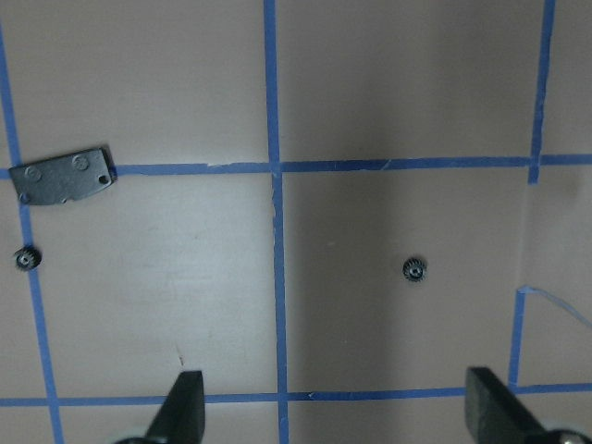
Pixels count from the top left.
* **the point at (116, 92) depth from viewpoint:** 38.5 cm
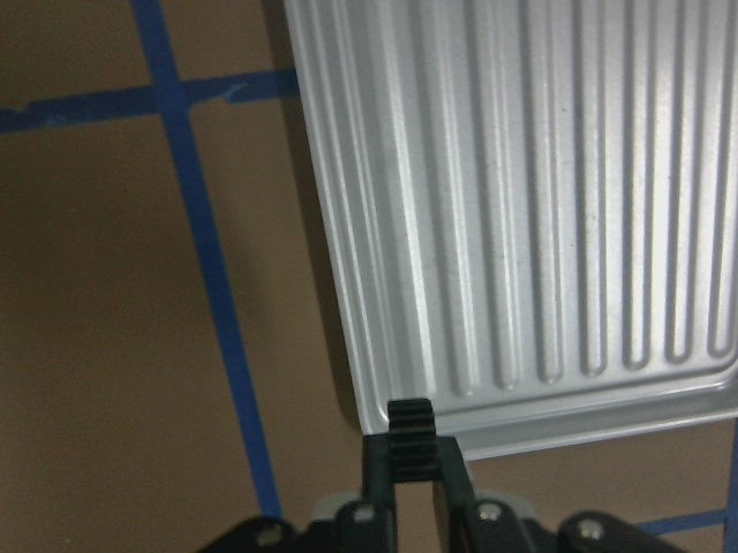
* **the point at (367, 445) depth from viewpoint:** 15.2 cm
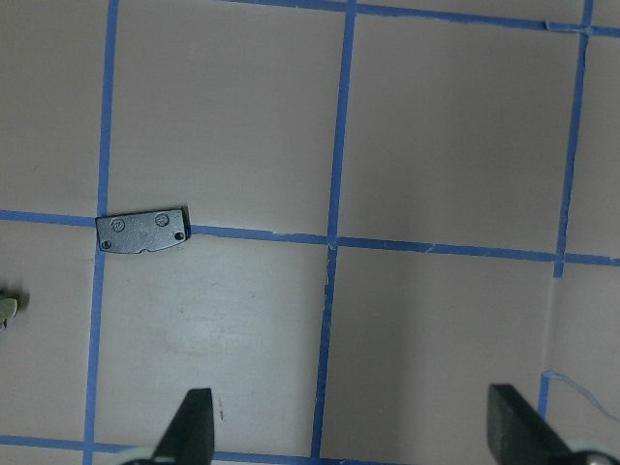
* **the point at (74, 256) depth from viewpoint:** 46.6 cm
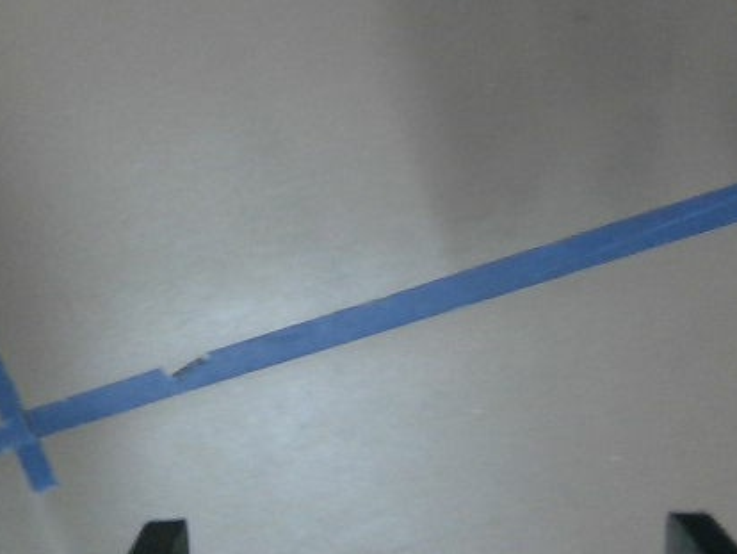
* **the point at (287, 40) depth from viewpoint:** 22.2 cm
